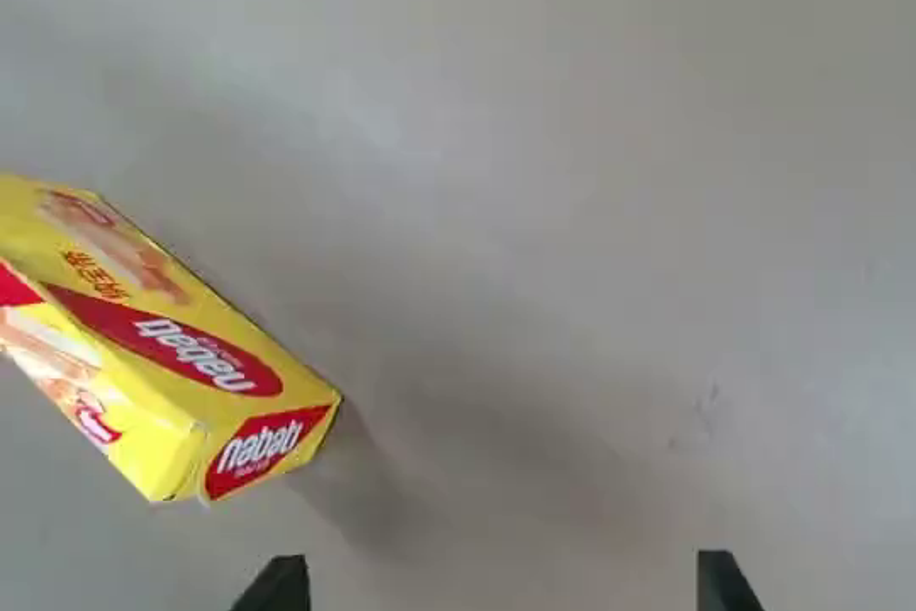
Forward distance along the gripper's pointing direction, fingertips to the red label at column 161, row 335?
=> Around 130 millimeters to go.
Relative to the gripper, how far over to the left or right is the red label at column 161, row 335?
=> Probably 157 millimeters left.
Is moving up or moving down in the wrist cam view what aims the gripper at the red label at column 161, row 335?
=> Up, as the camera sees it.
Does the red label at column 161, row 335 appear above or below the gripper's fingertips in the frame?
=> The red label at column 161, row 335 appears above the gripper's fingertips in the frame.
